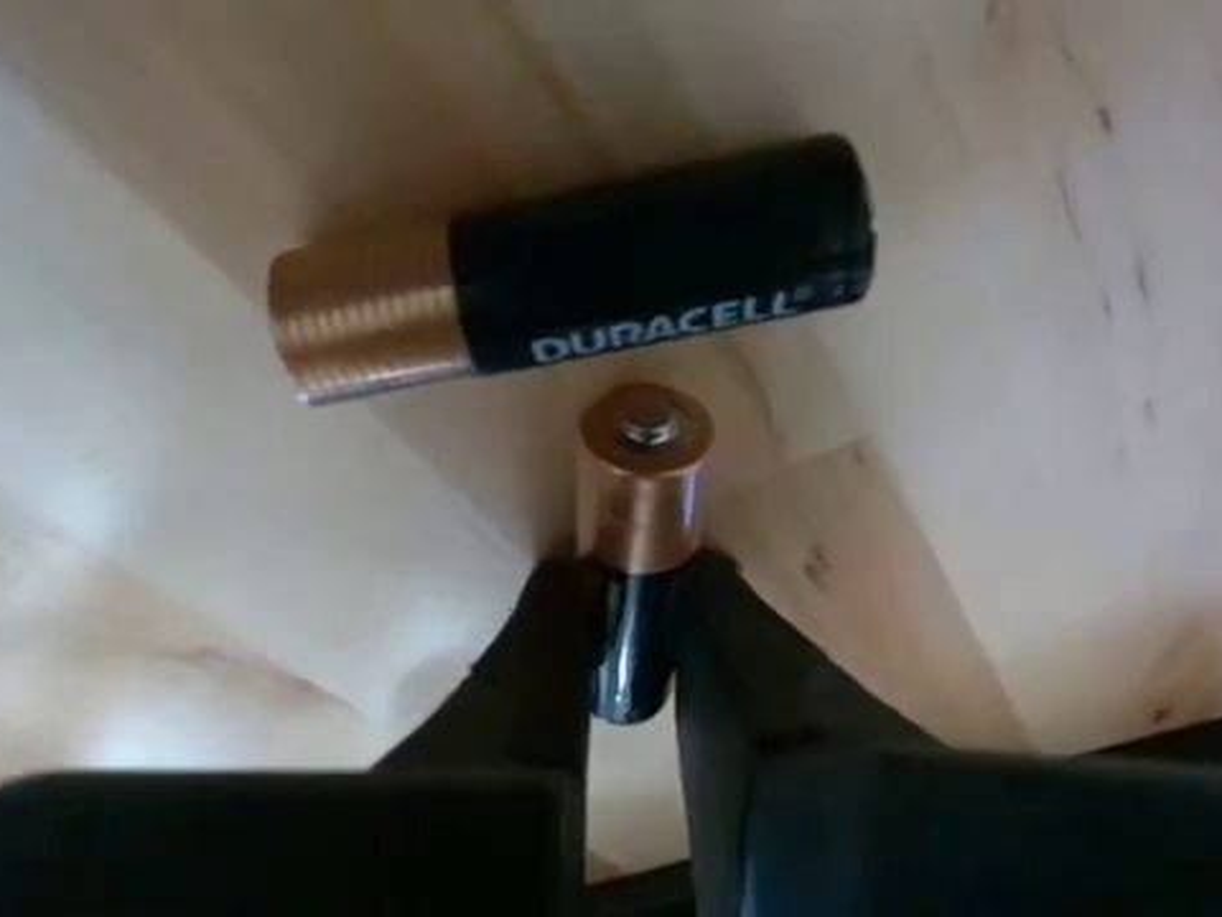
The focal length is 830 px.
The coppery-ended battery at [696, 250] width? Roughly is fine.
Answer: Best guess: 1 cm.
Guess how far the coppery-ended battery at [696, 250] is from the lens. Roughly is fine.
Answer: The camera is 6 cm from the coppery-ended battery at [696, 250].
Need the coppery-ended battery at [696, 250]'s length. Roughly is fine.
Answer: Around 4 cm, longest side.
